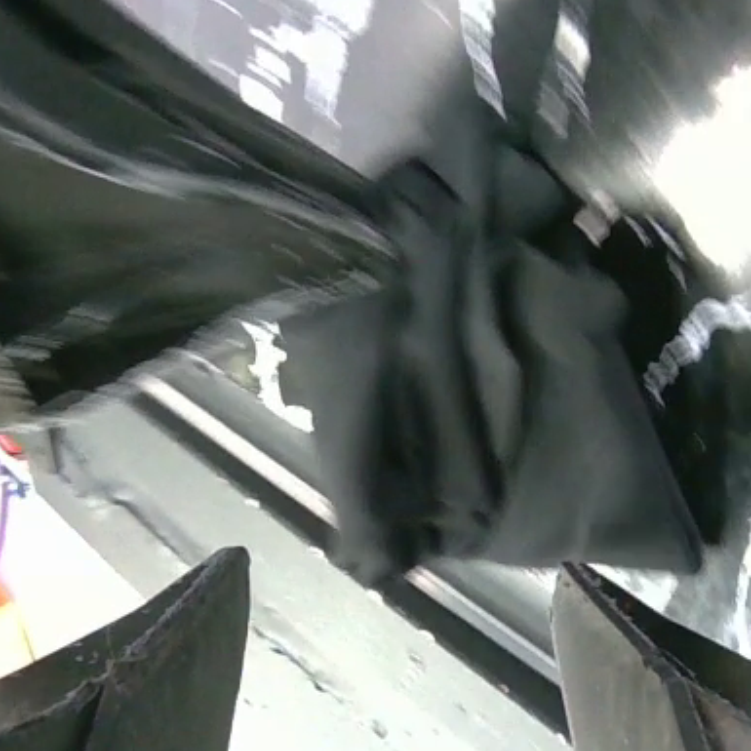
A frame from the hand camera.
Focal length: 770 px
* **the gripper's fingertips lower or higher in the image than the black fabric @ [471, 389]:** lower
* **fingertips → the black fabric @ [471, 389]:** 4.4 cm
